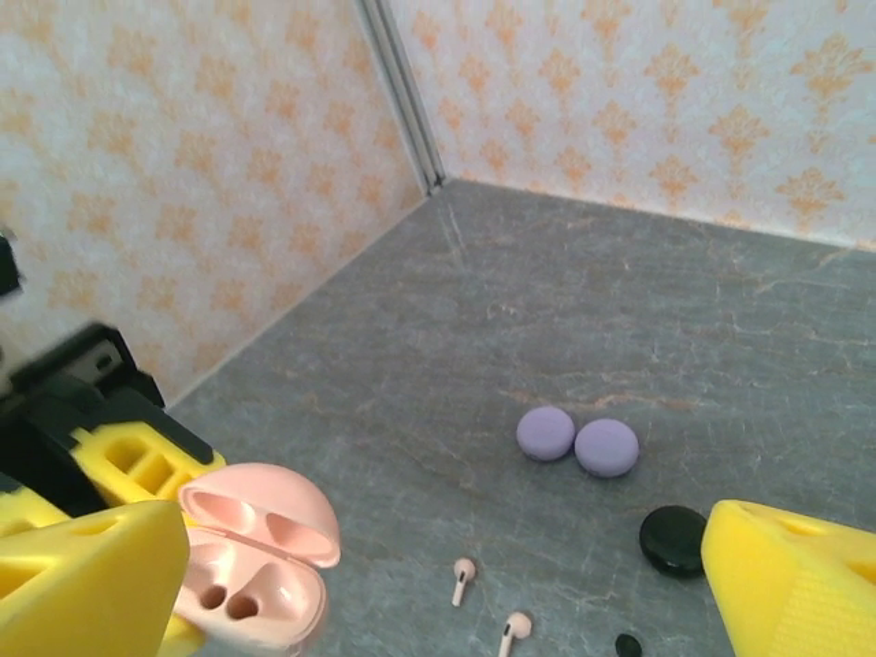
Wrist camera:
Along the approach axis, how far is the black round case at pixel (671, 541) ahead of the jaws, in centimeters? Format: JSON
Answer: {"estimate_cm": 18.7}
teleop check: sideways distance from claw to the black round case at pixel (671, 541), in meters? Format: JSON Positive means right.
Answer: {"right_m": 0.152}
